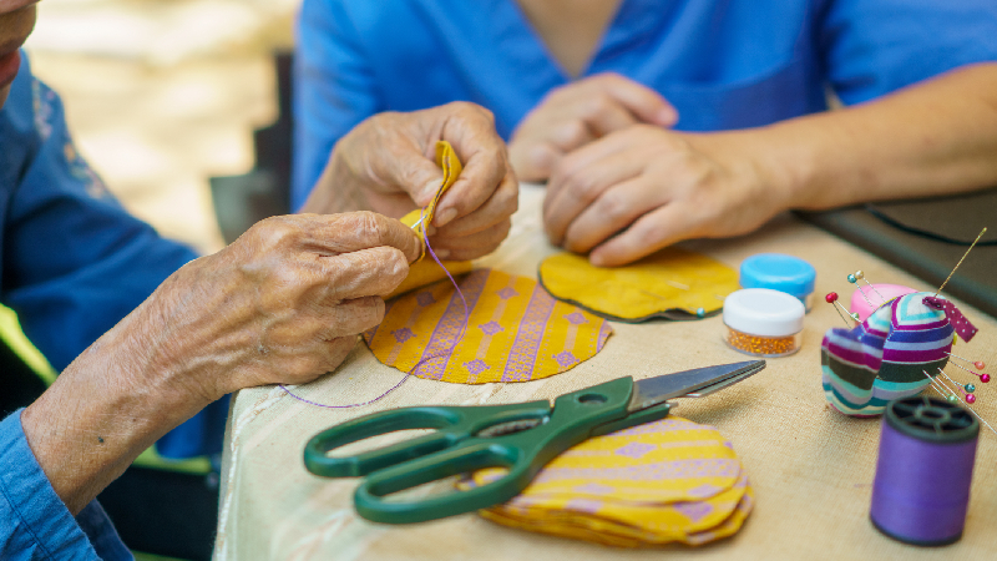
- Find the distance between the yellow fabric piece located at column 633, row 489 and the green-handled scissors located at column 495, row 439. Roughly is fine.
- about 0.06 meters
- For this image, determine the depth of the plastic container with white lid located at column 763, row 322. Roughly is fine.
- about 0.48 meters
- depth of the yellow fabric piece located at column 633, row 489
Roughly is fine.
- about 0.38 meters
- What's the depth of the plastic container with blue lid located at column 780, row 276 in this frame? Roughly is fine.
- about 0.54 meters
- How far away from the viewer does the green-handled scissors located at column 495, row 439 sit? Roughly is fine.
- about 0.39 meters
